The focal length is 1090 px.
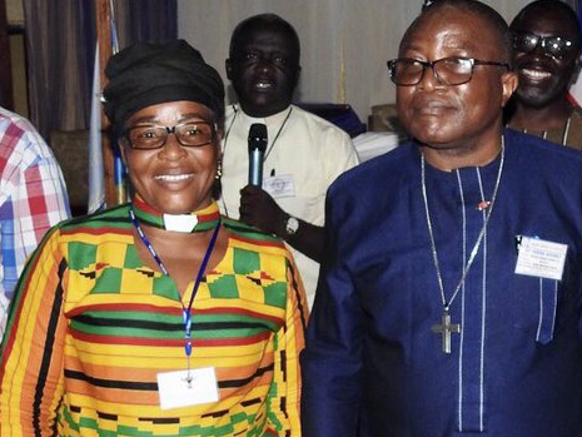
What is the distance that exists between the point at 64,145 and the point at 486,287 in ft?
22.9

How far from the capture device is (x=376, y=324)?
2038mm

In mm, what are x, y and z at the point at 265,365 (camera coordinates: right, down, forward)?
(-46, 277, 2064)

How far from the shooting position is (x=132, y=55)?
2.02 m

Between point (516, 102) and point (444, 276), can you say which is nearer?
point (444, 276)

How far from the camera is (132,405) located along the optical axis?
194cm

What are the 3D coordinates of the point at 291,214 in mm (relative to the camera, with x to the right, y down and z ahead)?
(2, -12, 3752)

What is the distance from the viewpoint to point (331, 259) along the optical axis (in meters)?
2.12

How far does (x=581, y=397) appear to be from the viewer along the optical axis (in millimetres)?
2031

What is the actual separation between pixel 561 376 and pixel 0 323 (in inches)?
47.5

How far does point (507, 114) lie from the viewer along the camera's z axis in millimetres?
3460

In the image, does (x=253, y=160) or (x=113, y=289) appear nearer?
(x=113, y=289)

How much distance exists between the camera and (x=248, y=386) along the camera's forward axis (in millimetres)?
2013

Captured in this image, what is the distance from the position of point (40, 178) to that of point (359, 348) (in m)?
0.82

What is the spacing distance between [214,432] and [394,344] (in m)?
0.36

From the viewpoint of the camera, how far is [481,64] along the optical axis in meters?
1.99

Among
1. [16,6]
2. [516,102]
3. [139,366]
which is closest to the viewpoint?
[139,366]

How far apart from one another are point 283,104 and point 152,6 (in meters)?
5.97

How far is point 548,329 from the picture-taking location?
1963mm

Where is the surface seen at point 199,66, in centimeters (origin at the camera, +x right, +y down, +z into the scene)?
(-17, -28, 203)

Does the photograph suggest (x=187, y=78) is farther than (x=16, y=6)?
No

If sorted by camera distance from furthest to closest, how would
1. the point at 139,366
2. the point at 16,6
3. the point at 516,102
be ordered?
1. the point at 16,6
2. the point at 516,102
3. the point at 139,366

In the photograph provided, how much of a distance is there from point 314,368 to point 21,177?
80 centimetres
